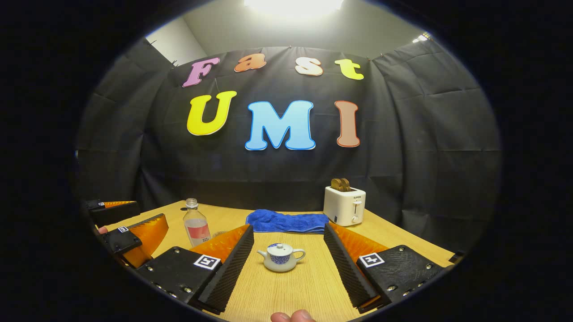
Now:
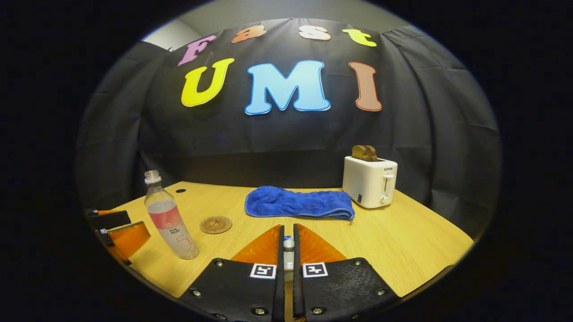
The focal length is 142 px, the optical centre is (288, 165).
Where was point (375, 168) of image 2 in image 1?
[347, 197]
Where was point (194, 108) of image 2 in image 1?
[199, 136]
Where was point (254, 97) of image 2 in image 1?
[253, 134]
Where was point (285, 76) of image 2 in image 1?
[280, 116]
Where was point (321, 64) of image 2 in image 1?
[311, 105]
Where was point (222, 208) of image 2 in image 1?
[227, 224]
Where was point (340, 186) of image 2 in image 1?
[321, 209]
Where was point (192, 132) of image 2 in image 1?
[197, 158]
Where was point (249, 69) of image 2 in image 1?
[249, 106]
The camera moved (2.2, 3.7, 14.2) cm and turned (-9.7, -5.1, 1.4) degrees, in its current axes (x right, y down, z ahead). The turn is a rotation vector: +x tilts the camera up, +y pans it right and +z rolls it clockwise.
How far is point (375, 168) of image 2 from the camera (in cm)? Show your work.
In image 1: (347, 197)
Lens distortion: too large to triangulate
Estimated depth ≈ 34.7 cm
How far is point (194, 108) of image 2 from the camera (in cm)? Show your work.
In image 1: (199, 136)
Lens distortion: too large to triangulate
Estimated depth ≈ 55.3 cm
